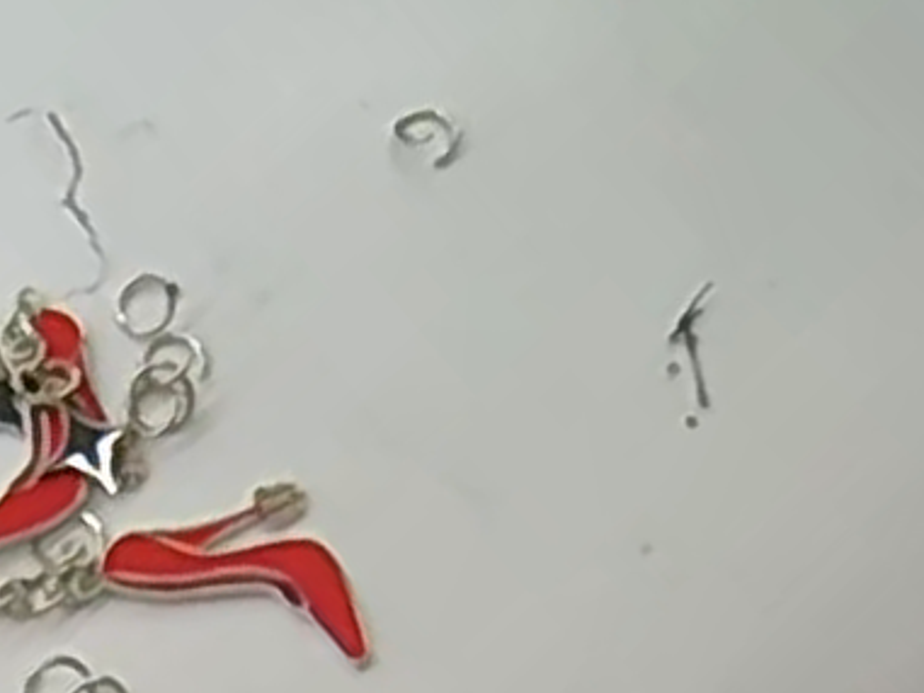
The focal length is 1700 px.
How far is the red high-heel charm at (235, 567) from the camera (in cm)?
29.3
